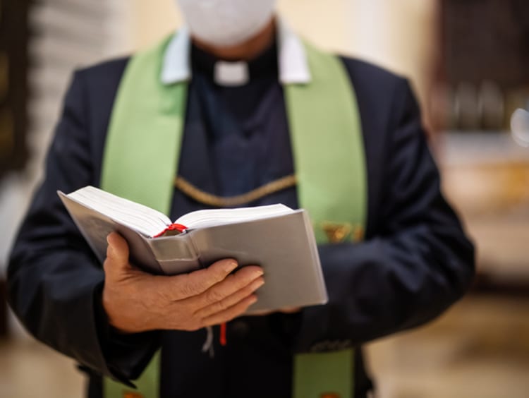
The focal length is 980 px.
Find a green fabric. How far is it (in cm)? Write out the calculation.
Pixel: (327, 144)
Edge pixels: (316, 49), (326, 241)
Size in pixels = √((326 - 316)² + (241 - 49)²) = 192 px
Real size ≈ 27.7 cm
Distance from the camera = focal length × real size / size in pixels = 980 × 27.7 / 192 = 141.4 cm
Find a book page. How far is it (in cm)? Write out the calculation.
Pixel: (230, 215)
Edge pixels: (175, 222), (292, 209)
Size in pixels = √((292 - 175)² + (222 - 209)²) = 118 px
Real size ≈ 12.6 cm
Distance from the camera = focal length × real size / size in pixels = 980 × 12.6 / 118 = 104.6 cm
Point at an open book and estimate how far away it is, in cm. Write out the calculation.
Pixel: (210, 241)
Edge pixels: (66, 207), (320, 267)
Size in pixels = √((320 - 66)² + (267 - 207)²) = 261 px
Real size ≈ 28.8 cm
Distance from the camera = focal length × real size / size in pixels = 980 × 28.8 / 261 = 108.1 cm
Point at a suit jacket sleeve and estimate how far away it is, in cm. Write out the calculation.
Pixel: (69, 260)
Edge pixels: (75, 76), (84, 366)
Size in pixels = √((84 - 75)² + (366 - 76)²) = 290 px
Real size ≈ 37.5 cm
Distance from the camera = focal length × real size / size in pixels = 980 × 37.5 / 290 = 126.7 cm
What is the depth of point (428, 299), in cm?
132.8
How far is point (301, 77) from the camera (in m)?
1.455
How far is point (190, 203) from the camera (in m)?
1.326
